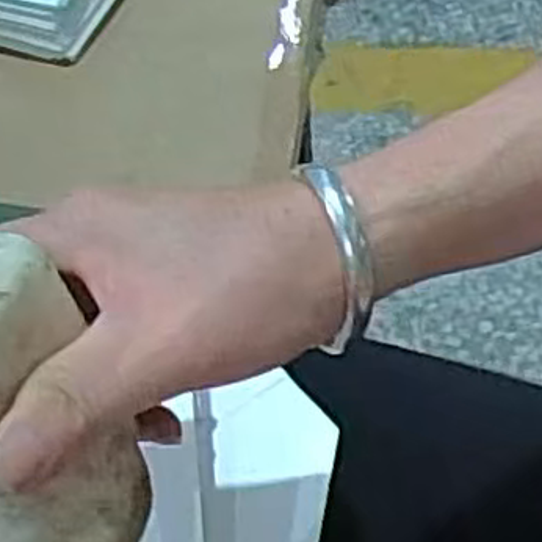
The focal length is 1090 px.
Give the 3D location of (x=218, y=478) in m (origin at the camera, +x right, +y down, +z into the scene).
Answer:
(-0.021, 0.080, 0.427)

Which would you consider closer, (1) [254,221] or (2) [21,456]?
(2) [21,456]

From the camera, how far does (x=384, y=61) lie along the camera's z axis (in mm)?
1682

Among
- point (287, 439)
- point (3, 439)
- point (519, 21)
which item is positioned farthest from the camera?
point (519, 21)

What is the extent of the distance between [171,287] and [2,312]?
0.05m

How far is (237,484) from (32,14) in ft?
0.96

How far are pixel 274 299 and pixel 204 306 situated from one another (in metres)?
0.02

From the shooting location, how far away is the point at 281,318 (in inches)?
11.62

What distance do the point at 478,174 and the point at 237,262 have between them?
74 mm

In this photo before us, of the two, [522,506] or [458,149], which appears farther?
[522,506]

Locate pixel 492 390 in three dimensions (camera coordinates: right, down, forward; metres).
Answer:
(0.101, 0.054, 0.514)

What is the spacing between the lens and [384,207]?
0.31 meters

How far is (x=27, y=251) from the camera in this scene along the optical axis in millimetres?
279

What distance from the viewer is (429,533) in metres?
0.44

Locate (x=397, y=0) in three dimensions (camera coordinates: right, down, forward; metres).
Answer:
(0.210, -0.449, 1.803)

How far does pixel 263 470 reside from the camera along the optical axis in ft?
1.40

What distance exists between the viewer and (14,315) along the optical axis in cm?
26.6

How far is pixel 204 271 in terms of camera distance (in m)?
0.29

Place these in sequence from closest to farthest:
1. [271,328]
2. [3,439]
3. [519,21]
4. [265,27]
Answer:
[3,439], [271,328], [265,27], [519,21]

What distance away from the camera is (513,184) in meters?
0.31

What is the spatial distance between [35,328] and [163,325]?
0.03 metres

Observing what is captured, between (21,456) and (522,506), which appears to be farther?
(522,506)

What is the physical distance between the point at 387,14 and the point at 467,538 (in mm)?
1444
